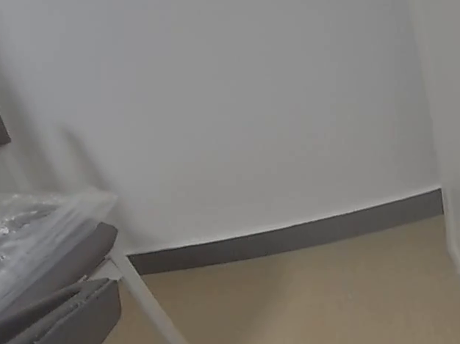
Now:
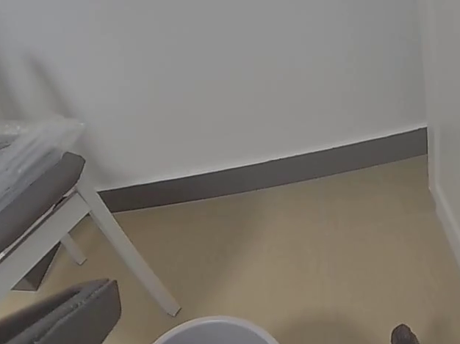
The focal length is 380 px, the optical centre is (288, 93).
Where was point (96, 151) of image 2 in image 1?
[129, 220]
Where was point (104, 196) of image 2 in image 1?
[134, 259]
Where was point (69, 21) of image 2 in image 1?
[101, 97]
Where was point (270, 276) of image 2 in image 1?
[293, 338]
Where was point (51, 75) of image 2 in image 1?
[84, 146]
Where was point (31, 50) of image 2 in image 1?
[66, 123]
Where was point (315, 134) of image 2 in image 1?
[336, 199]
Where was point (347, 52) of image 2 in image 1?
[362, 121]
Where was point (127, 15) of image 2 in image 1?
[155, 92]
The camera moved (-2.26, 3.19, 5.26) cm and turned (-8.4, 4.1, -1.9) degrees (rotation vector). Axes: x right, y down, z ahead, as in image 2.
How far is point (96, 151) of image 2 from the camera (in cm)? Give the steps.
Same point in image 1: (129, 220)
Lens distortion: too large to triangulate
Depth: about 98.0 cm
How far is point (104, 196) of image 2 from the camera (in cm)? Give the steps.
Same point in image 1: (134, 259)
Lens distortion: too large to triangulate
Depth: about 105.7 cm
